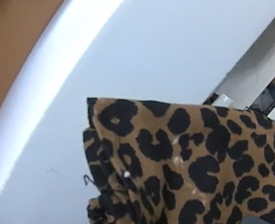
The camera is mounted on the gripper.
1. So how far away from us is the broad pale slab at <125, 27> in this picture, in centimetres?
roughly 37.9 cm
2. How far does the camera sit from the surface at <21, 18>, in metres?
roughly 0.587 m
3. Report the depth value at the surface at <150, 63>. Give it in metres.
roughly 0.404 m
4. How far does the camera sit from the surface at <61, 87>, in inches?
roughly 15.4 in
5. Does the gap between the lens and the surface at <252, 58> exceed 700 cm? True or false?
false
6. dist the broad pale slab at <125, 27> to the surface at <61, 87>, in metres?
roughly 0.123 m
